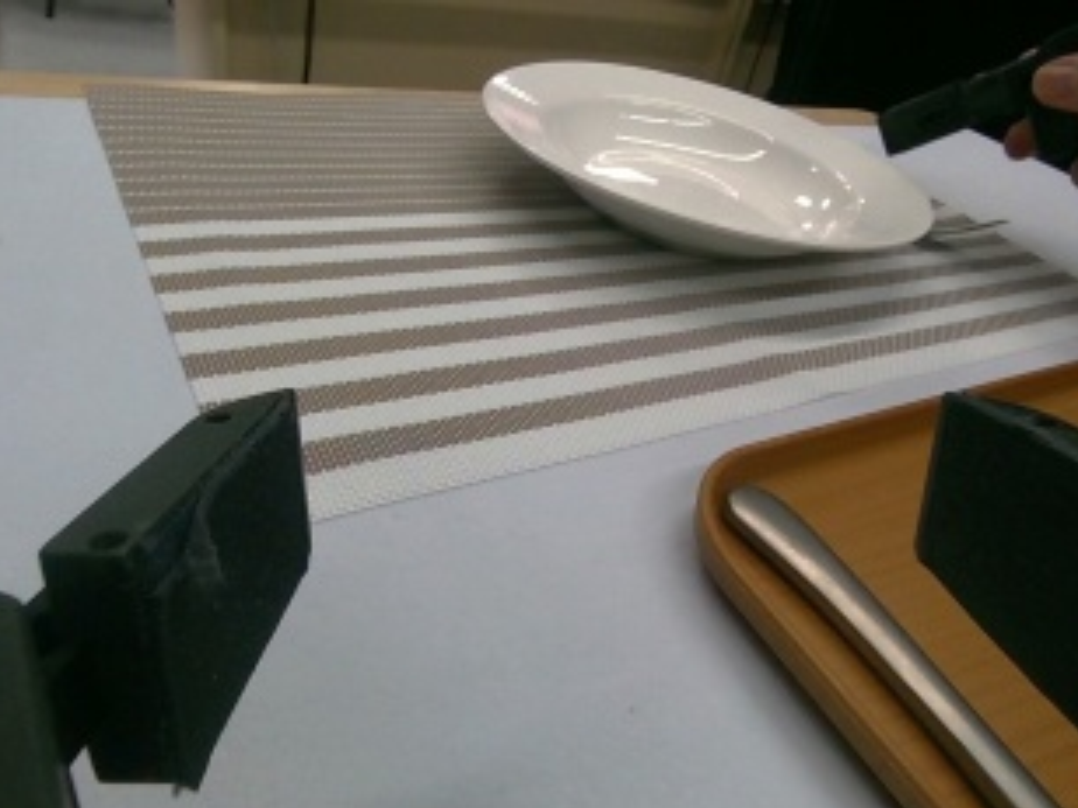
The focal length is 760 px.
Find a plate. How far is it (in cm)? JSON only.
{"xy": [719, 173], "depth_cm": 40.5}
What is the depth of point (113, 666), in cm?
6.5
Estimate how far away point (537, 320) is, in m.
0.266
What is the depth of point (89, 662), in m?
0.065
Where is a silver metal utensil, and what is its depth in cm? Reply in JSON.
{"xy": [778, 533], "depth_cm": 18.9}
